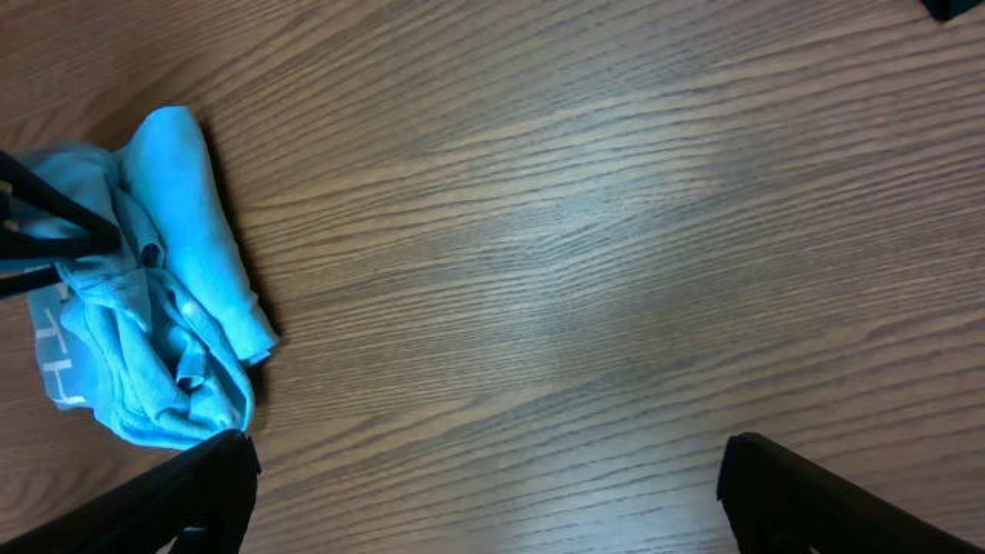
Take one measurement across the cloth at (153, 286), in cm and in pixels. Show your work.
Physical span: about 14.2 cm
Endpoints: (36, 327), (237, 257)
Apparent span = sqrt((237 - 36)^2 + (327 - 257)^2) = 213 px
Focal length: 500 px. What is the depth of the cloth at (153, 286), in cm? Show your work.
Distance = focal length * physical span / apparent span = 500 * 14.2 / 213 = 33.3 cm
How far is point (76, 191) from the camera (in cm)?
29.5
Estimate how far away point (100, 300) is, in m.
0.294
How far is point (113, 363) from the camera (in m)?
0.313
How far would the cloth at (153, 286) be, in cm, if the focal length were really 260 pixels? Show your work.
Distance = focal length * physical span / apparent span = 260 * 14.2 / 213 = 17.3 cm
